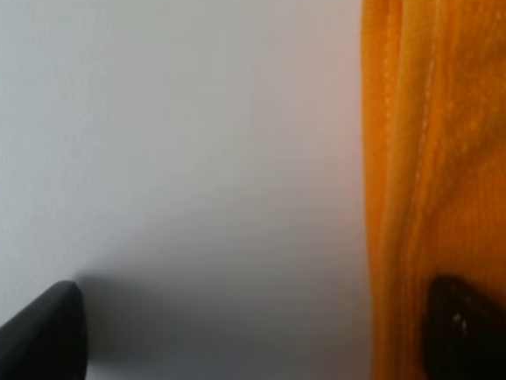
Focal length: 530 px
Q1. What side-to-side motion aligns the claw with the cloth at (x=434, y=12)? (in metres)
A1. 0.035 metres to the right to line up with the cloth at (x=434, y=12).

